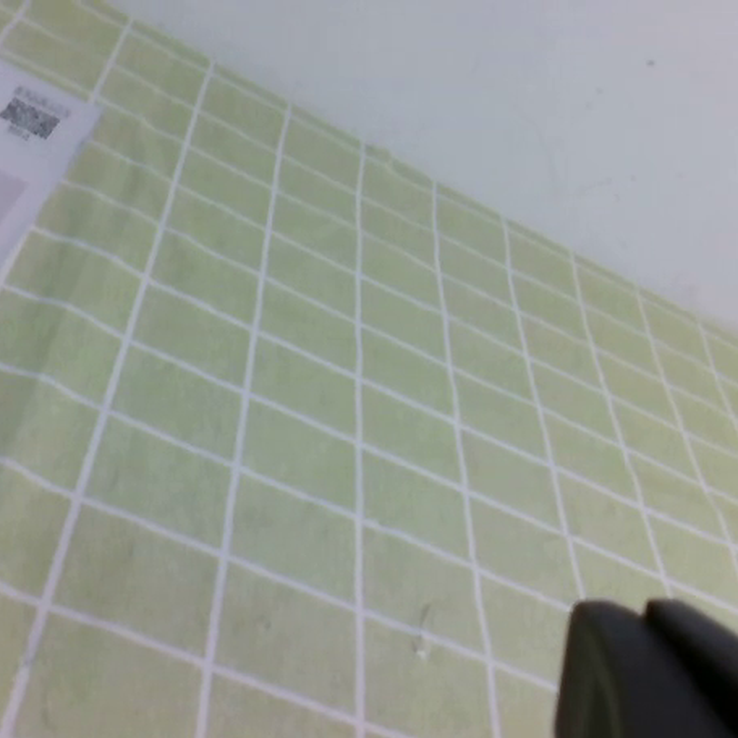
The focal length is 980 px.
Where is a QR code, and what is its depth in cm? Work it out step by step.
Position in the image: (20, 114)
Edges: (5, 108), (52, 129)
Span in pixels = sqrt((52 - 5)^2 + (129 - 108)^2) = 51 px
Real span ≈ 2.1 cm
Distance = focal length * real span / span in pixels = 980 * 2.1 / 51 = 40.4 cm
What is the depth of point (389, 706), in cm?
30.0
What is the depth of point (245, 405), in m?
0.366
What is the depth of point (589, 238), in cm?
62.1
